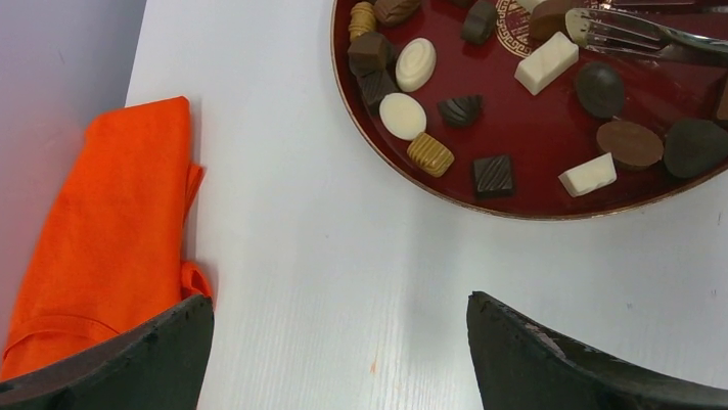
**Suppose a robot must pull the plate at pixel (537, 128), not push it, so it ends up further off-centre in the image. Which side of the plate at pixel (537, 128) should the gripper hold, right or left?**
right

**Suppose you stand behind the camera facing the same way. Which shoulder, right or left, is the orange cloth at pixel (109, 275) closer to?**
left

